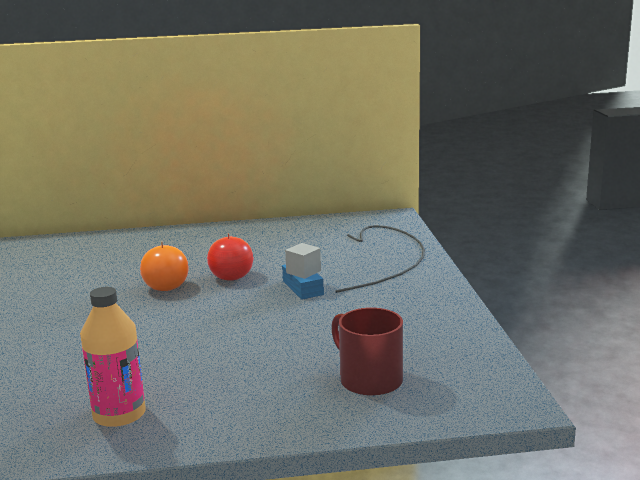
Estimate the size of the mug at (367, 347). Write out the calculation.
Actual size ≈ 11.4 cm
Edges: (367, 308), (367, 394)
Apparent size = 394 − 308 = 86 px
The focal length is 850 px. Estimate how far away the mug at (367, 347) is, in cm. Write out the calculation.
Distance from the camera = focal length × actual size / apparent size = 850 × 11.4 / 86 = 112.7 cm
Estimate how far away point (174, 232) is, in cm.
165.2
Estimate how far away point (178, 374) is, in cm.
112.7
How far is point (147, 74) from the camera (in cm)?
158.6
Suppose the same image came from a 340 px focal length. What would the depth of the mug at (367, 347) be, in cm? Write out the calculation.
Distance from the camera = focal length × actual size / apparent size = 340 × 11.4 / 86 = 45.1 cm
